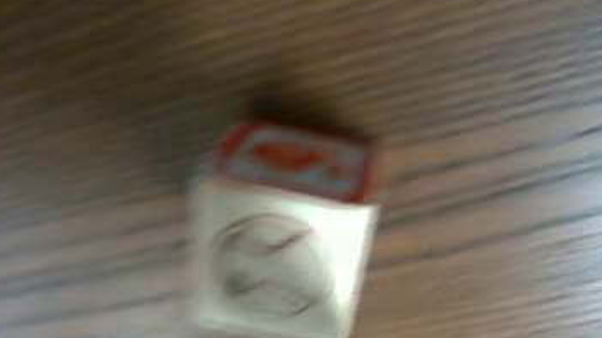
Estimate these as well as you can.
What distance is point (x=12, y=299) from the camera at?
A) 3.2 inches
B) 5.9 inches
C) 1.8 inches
B
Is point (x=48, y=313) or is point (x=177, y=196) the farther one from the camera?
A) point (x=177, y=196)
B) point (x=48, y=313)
B
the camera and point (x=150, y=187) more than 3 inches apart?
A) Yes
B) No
A
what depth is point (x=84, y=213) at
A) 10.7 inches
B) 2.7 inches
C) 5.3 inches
C
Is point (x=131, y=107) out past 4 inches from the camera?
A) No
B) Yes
B
